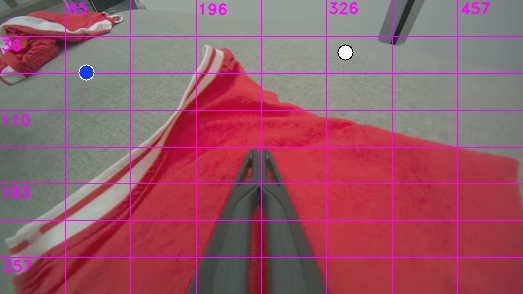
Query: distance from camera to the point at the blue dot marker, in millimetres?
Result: About 252 mm
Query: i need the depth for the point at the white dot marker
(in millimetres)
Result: About 243 mm
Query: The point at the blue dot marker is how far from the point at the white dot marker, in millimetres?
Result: About 334 mm
